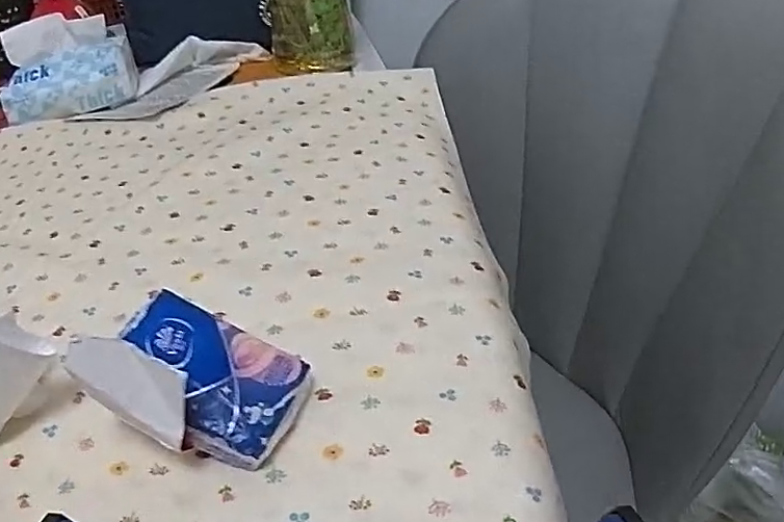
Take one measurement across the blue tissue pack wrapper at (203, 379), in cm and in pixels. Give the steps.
Real span: about 7.7 cm
Endpoints: (120, 337), (290, 425)
Span in pixels = sqrt((290 - 120)^2 + (425 - 337)^2) = 191 px
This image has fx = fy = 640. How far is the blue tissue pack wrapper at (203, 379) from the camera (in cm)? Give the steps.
Depth = focal length * real span / span in pixels = 640 * 7.7 / 191 = 25.8 cm
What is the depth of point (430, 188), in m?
0.412
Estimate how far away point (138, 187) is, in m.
0.448
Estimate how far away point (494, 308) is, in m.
0.317
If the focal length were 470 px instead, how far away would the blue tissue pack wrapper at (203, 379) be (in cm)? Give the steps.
Depth = focal length * real span / span in pixels = 470 * 7.7 / 191 = 18.9 cm
